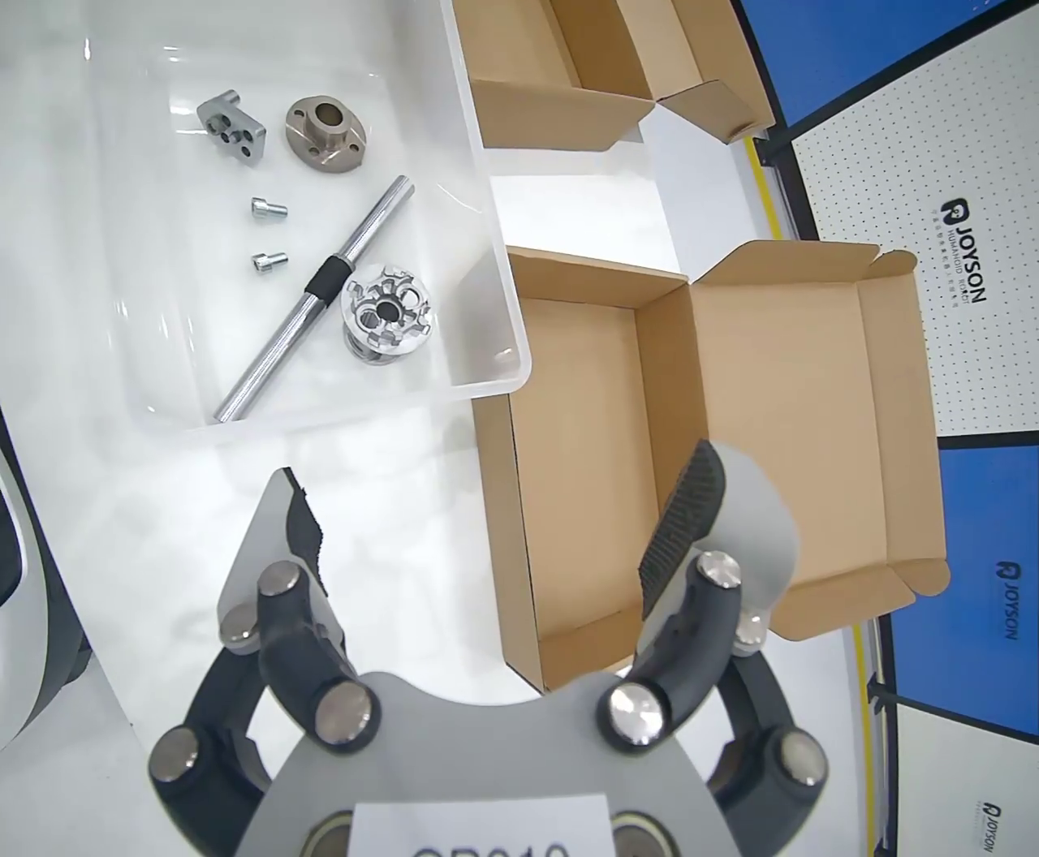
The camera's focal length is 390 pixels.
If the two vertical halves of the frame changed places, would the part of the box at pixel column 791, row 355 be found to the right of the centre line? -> No
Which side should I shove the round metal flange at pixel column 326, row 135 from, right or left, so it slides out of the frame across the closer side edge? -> Right
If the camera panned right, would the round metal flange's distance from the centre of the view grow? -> Yes
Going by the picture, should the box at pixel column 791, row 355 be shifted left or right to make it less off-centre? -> Left
